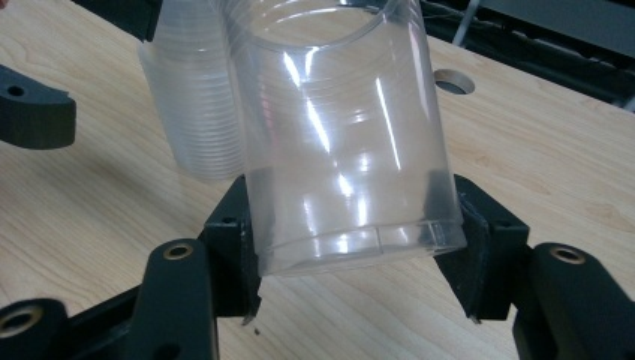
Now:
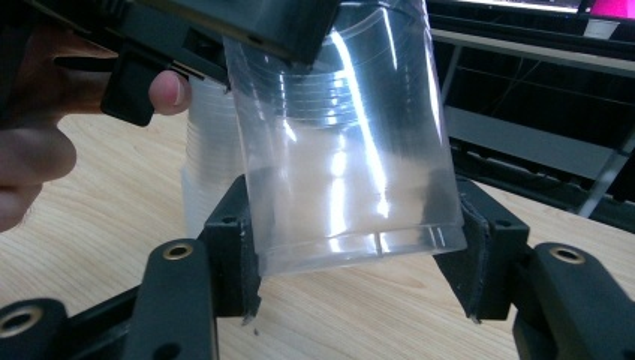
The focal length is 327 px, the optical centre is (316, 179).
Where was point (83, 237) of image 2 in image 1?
hidden
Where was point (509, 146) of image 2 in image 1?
[565, 23]
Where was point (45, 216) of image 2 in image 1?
hidden
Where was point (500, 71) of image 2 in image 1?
out of view
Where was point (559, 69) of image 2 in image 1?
out of view
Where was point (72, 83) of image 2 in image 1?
out of view
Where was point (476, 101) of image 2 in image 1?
out of view
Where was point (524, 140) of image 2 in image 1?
[586, 15]
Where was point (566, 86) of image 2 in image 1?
out of view
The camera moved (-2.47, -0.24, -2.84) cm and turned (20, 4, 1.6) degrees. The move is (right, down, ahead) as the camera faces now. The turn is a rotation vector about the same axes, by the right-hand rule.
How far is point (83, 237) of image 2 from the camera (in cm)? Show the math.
In image 1: hidden, so can't triangulate
Depth by eye ~ 28.6 cm
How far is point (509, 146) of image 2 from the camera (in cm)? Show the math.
In image 1: (565, 23)
Lens distortion: small
Without the rotation = (565, 23) rotated by (-20, -4, -1.6) degrees = (508, 146)
Disparity in x = 508 - 509 = -1 px, too small to triangulate
Depth by eye ~ 153.2 cm
